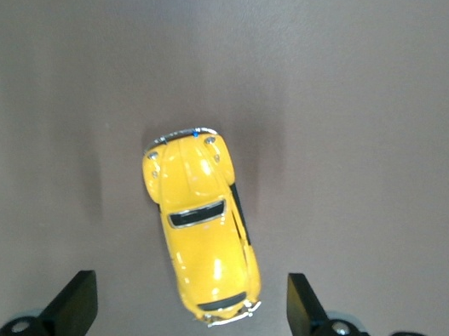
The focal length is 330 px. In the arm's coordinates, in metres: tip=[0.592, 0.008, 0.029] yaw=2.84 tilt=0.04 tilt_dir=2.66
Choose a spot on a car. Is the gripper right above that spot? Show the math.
Car: pixel (189, 176)
Spot straight below the gripper: (195, 280)
Offset right in the image: about -0.001 m
Offset up in the image: about 0.053 m
Image right, in the arm's axes = (cos(yaw), sin(yaw)) = (cos(2.84), sin(2.84)) = (-0.955, 0.297)
Image up, in the arm's axes = (-sin(yaw), cos(yaw)) = (-0.297, -0.955)
Move = offset right * image right + offset up * image up = -0.001 * (-0.955, 0.297) + 0.053 * (-0.297, -0.955) = (-0.015, -0.051) m
Goal = tip + move = (0.592, 0.008) + (-0.015, -0.051) = (0.577, -0.043) m
Length of the move = sqrt((-0.015)^2 + (-0.051)^2) = 0.053 m
Lined up (within 0.02 m)? 0.053 >= 0.02, so no
